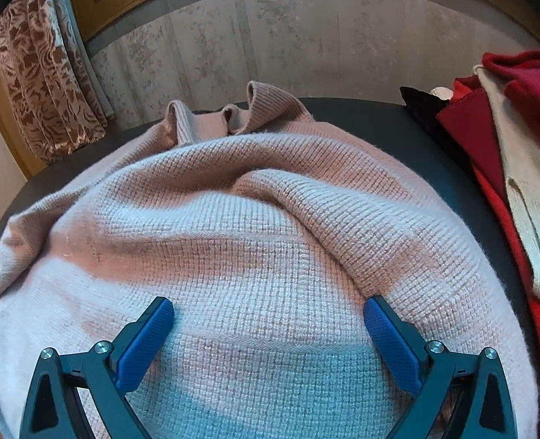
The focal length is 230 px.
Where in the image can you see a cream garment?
(527, 193)

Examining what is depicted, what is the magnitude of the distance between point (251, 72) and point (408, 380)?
21.88 inches

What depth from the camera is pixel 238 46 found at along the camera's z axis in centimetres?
39.6

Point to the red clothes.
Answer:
(527, 93)

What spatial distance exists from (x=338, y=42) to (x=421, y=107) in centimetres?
25.8

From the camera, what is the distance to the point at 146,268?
12.4 cm

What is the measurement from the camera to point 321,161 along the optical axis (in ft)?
0.483

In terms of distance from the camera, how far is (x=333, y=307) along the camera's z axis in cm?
10.3

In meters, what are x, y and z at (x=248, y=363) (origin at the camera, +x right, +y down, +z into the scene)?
(-0.010, 0.065, 0.088)

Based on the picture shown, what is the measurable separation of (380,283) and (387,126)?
21.7 centimetres

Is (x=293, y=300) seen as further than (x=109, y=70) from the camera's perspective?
No

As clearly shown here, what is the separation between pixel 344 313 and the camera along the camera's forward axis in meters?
0.101

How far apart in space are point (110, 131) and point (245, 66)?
45.3 centimetres

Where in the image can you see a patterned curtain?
[46, 82]

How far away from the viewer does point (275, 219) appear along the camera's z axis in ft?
0.426

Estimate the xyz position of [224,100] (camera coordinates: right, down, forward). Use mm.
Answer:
(-109, -292, 499)

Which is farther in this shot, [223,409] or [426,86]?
[426,86]

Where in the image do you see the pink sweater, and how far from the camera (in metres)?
(268, 230), 0.125 metres

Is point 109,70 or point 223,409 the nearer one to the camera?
point 223,409

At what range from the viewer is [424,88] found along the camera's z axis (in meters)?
0.382

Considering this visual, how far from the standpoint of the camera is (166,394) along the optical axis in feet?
0.256
